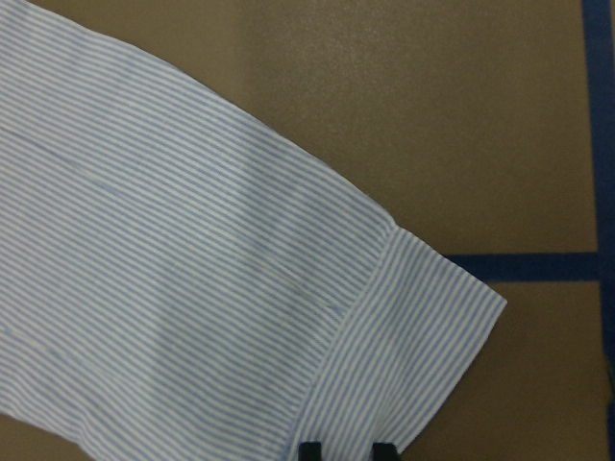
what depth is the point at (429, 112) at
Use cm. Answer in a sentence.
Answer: The estimated depth of the point at (429, 112) from the camera is 16.3 cm.
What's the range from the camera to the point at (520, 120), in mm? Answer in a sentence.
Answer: Relative to the camera, the point at (520, 120) sits at a depth of 159 mm.
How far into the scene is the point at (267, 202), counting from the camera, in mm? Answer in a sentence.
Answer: Looking through the camera, the point at (267, 202) is about 164 mm away.
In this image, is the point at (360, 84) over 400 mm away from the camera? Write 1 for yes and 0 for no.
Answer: 0
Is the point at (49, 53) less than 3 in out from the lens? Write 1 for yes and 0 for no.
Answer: 0
